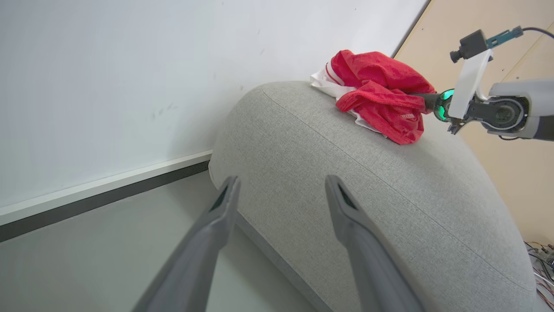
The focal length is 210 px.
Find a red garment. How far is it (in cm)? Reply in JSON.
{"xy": [383, 78], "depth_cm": 33.1}
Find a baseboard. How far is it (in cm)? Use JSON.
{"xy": [72, 195], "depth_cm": 34.8}
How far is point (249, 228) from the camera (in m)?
0.417
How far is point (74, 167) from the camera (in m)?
0.339
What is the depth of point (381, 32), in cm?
96.7
